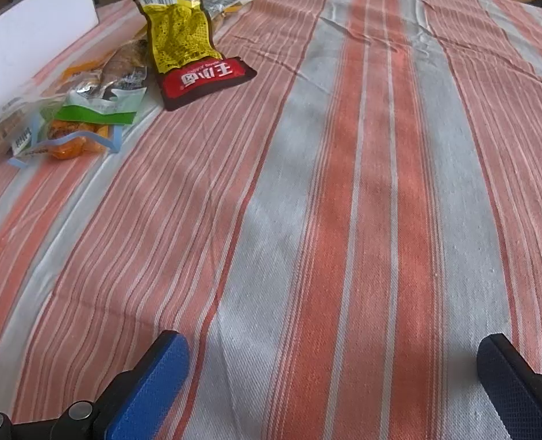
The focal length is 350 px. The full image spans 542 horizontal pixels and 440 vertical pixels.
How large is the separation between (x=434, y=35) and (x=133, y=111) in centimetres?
23.0

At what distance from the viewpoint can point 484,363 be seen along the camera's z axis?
8.3cm

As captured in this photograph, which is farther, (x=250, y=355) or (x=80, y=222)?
(x=80, y=222)

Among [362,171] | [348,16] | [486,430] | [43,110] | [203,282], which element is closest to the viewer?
[486,430]

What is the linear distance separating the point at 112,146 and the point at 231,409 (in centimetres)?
15.5

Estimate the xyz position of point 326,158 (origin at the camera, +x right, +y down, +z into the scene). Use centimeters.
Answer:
(2.4, -2.7, 15.5)

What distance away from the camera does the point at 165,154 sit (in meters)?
0.174

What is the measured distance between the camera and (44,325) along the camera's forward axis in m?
0.120

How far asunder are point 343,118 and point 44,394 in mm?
183

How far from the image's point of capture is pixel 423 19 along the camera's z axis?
0.261 metres

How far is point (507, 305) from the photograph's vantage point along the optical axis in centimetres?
9.9

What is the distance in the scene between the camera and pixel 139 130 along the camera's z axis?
193 millimetres

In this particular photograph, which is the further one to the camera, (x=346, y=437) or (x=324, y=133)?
(x=324, y=133)

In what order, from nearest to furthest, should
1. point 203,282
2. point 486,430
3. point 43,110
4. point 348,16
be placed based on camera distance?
point 486,430
point 203,282
point 43,110
point 348,16

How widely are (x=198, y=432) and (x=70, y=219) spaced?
0.387ft

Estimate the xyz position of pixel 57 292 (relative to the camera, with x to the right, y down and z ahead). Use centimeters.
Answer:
(-9.2, 2.9, 12.9)

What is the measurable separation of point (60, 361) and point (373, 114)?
0.595 ft

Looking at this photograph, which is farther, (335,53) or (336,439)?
(335,53)

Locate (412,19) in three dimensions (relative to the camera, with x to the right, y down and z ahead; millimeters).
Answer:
(117, -180, 260)

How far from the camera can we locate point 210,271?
0.126 metres

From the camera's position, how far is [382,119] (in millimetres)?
169

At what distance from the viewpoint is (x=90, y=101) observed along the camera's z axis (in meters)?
0.201

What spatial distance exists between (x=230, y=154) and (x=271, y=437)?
0.403 feet
